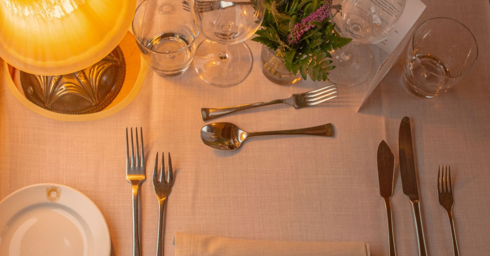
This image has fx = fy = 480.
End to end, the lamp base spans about 128mm.
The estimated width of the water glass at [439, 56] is 83mm.
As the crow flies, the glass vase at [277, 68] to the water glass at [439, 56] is 219mm.
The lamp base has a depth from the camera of 622mm.
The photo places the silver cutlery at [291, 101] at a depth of 634mm.
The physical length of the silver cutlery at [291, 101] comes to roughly 179mm.
